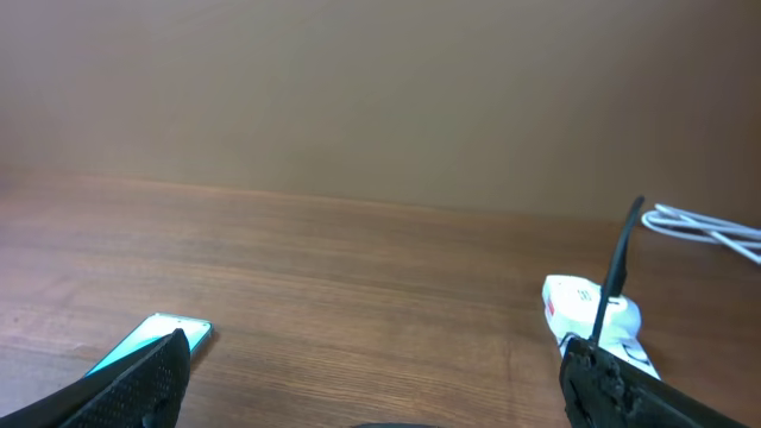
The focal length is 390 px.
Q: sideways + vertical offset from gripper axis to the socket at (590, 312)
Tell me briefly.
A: Move the gripper 17.8 cm right and 13.7 cm down.
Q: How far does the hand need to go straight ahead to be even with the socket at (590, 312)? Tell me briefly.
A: Around 18.7 cm to go.
